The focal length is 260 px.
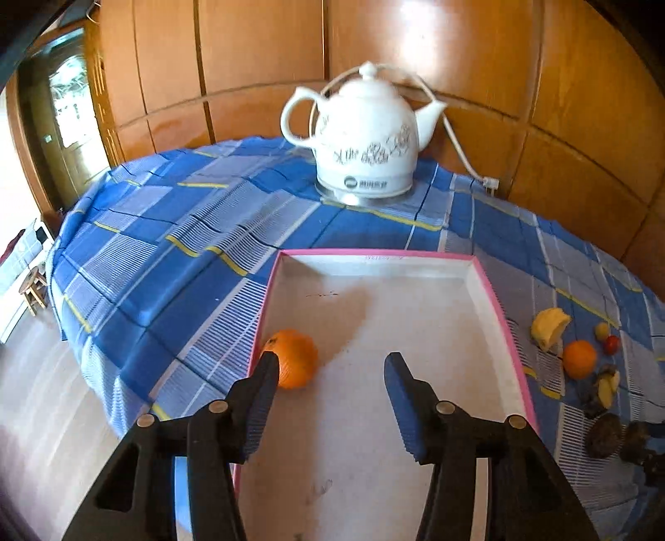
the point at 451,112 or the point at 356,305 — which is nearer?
the point at 356,305

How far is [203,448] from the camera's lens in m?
0.05

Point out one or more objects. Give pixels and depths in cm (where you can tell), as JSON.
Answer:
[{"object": "small stool", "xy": [33, 287]}, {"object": "white electric kettle", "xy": [366, 142], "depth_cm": 27.0}, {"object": "small orange", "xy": [295, 358], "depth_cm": 15.8}]

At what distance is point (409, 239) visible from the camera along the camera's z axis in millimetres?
282

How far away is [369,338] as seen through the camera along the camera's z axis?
0.645 feet

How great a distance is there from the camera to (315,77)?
1.277 feet

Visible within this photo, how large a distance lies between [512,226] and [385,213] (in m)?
0.21

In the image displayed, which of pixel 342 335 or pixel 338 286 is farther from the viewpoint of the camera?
pixel 338 286

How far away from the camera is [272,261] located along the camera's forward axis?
0.860 ft

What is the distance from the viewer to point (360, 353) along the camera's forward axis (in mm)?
188

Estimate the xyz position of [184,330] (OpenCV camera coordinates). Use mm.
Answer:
(-128, 35, 197)

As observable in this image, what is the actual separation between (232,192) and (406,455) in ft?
1.24

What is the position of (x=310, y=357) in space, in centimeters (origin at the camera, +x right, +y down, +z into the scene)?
(-1.3, 4.4, 16.4)

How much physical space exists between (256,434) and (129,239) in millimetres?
407

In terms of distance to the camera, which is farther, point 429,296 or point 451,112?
point 451,112

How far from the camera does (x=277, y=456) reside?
0.14 meters

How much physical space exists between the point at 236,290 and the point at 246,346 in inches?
2.56

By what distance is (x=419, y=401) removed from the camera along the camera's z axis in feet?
0.27
